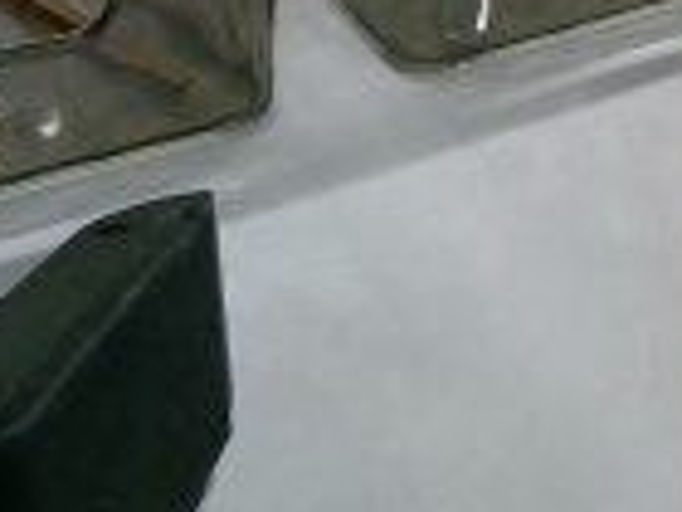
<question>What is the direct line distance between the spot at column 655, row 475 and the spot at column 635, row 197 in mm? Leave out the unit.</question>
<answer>69</answer>
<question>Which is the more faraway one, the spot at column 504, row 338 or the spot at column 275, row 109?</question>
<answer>spot at column 275, row 109</answer>
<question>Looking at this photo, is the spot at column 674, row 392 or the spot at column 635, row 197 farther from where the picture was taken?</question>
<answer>spot at column 635, row 197</answer>
